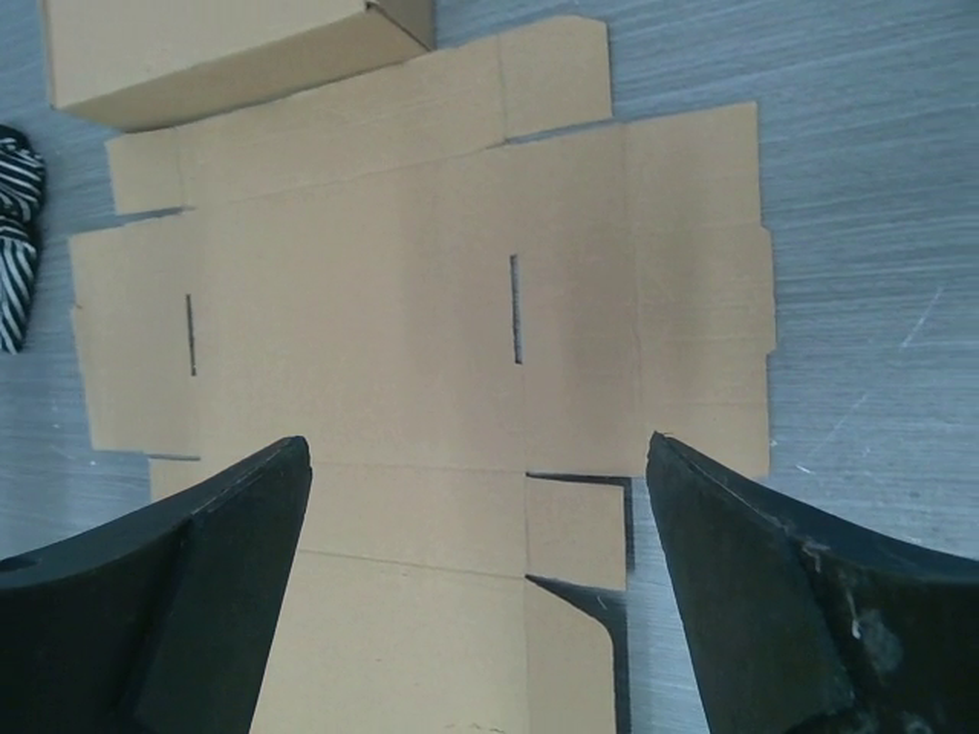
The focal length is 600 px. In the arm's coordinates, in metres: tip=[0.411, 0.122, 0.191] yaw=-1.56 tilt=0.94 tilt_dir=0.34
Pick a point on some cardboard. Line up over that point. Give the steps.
Cardboard: pixel (181, 64)
Where the gripper would land: (617, 405)
Offset right in the image ≈ -0.235 m
Offset up in the image ≈ 0.196 m
Image right, in the arm's axes = (cos(yaw), sin(yaw)) = (cos(-1.56), sin(-1.56)) = (0.011, -1.000)
Image up, in the arm's axes = (-sin(yaw), cos(yaw)) = (1.000, 0.011)
Move = offset right × image right + offset up × image up = -0.235 × (0.011, -1.000) + 0.196 × (1.000, 0.011) = (0.193, 0.237) m
New position = tip + move = (0.411, 0.122) + (0.193, 0.237) = (0.604, 0.359) m
Length of the move = √(0.193² + 0.237²) = 0.306 m
Lined up already (within 0.02 m)? 0.306 ≥ 0.02, so no
